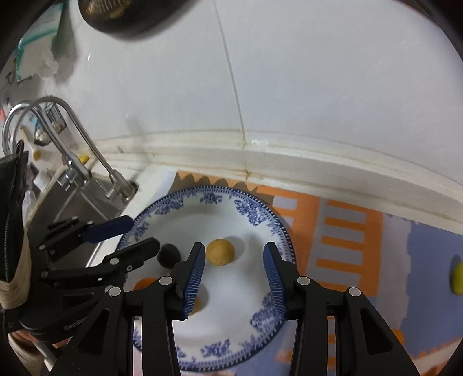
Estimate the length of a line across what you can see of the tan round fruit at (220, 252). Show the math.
Real size ≈ 2.7 cm
Endpoints: (220, 238), (220, 266)
Apparent size = 266 − 238 = 28 px
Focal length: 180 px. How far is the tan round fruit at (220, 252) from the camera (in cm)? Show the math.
Distance = focal length × real size ÷ apparent size = 180 × 2.7 ÷ 28 = 17.4 cm
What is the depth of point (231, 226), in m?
0.20
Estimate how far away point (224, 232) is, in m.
0.20
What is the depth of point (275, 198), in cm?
20.9
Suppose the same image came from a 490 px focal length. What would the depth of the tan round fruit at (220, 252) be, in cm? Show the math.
Distance = focal length × real size ÷ apparent size = 490 × 2.7 ÷ 28 = 47.2 cm
